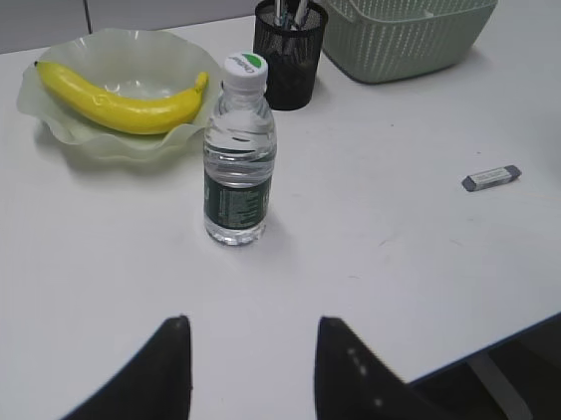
If I wanted my jaws lined up with the bottle, how far would I slide sideways? Left 6 millimeters
Going 500 millimeters along the direction the fingers point: short of the bottle still? No
